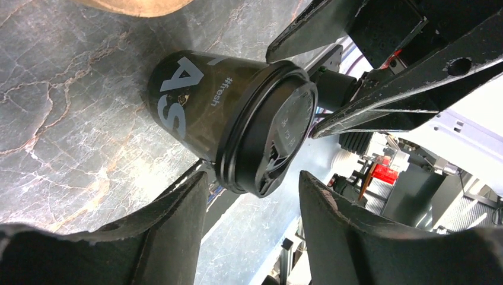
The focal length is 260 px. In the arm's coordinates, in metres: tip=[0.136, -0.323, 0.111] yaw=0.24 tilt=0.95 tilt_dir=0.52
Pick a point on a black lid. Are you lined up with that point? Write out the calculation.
Black lid: at (259, 148)
Spot straight below the gripper: (200, 148)
Gap right in the picture ≈ -0.001 m
Gap up in the picture ≈ 0.023 m
Picture right, in the arm's axes = (cos(yaw), sin(yaw)) = (cos(0.24), sin(0.24)) = (0.971, 0.238)
Picture up, in the arm's axes = (-sin(yaw), cos(yaw)) = (-0.238, 0.971)
Move = gap right × picture right + gap up × picture up = -0.001 × (0.971, 0.238) + 0.023 × (-0.238, 0.971) = (-0.006, 0.022) m
New position = tip + move = (0.136, -0.323) + (-0.006, 0.022) = (0.130, -0.301) m
Length of the move = √((-0.006)² + 0.022²) = 0.023 m
Lined up (within 0.02 m)? 0.023 ≥ 0.02, so no
